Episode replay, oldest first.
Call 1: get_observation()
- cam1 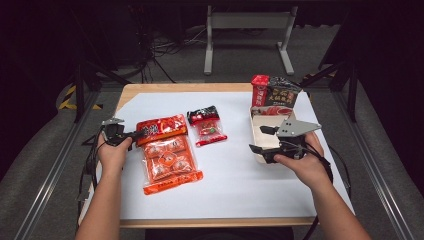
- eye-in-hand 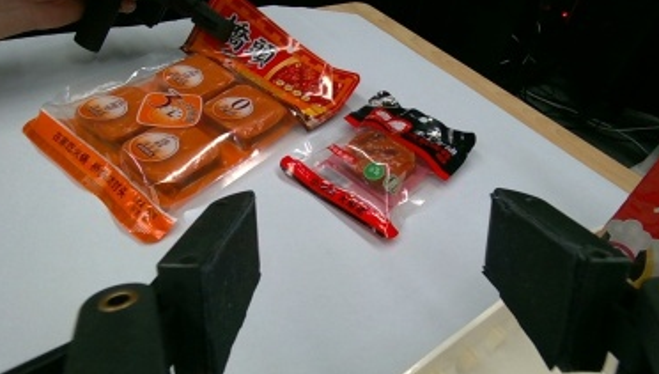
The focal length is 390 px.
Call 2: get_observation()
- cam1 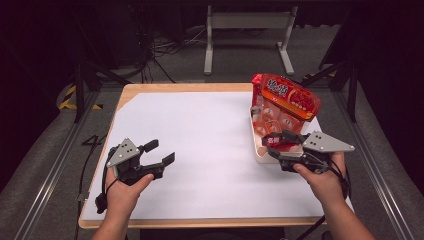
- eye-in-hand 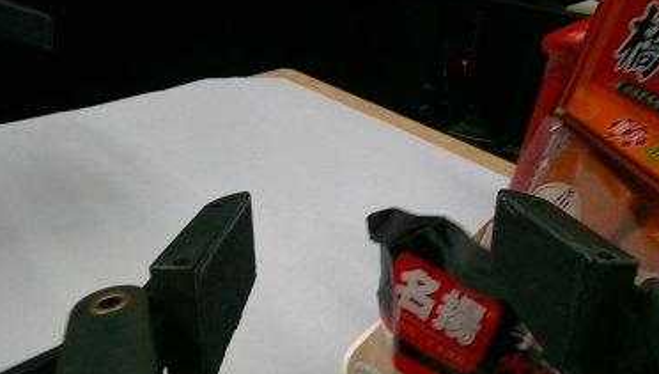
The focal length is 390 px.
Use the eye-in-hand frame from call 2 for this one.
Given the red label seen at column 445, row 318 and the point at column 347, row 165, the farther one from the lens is the point at column 347, row 165.
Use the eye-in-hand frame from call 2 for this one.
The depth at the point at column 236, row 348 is 255 millimetres.
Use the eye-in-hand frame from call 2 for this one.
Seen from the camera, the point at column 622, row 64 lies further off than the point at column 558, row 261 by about 126 millimetres.
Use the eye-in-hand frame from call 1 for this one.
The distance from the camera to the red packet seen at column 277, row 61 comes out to 420 millimetres.
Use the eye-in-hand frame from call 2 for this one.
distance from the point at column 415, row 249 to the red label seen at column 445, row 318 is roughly 27 millimetres
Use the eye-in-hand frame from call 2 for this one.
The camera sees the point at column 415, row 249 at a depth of 137 millimetres.
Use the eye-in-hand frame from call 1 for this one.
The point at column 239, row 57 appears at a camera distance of 426 millimetres.
